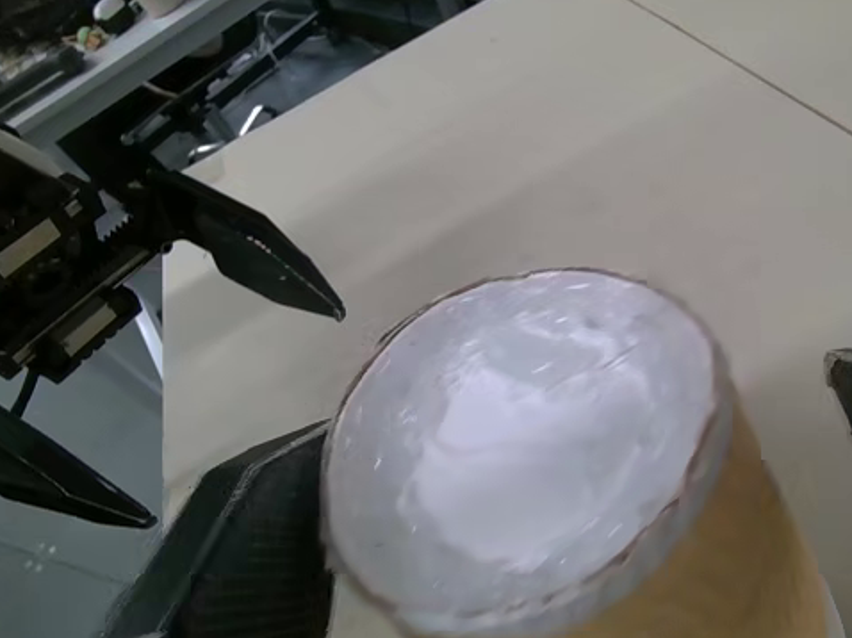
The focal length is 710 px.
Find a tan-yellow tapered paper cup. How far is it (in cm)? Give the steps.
Location: (551, 498)
Edge pixels: (386, 610), (757, 446)
Span in pixels = √((757 - 386)² + (610 - 446)²) = 406 px
True span ≈ 4.6 cm
Depth = focal length × true span / span in pixels = 710 × 4.6 / 406 = 8.0 cm
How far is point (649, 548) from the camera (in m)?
0.071
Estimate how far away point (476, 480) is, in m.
0.083
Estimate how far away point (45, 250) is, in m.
0.202
